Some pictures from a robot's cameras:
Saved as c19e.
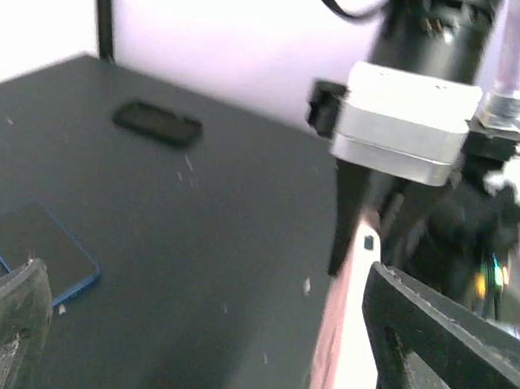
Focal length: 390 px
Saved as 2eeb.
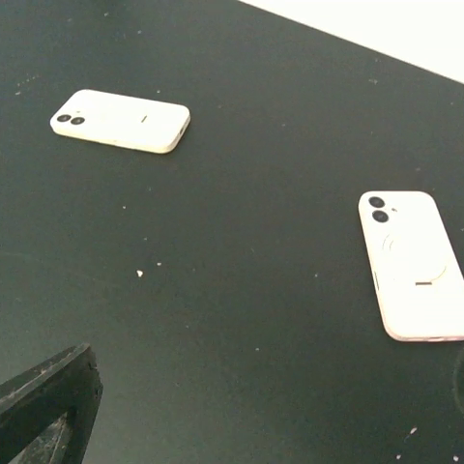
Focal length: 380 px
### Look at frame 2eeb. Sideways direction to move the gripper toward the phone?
right

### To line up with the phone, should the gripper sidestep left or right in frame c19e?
left

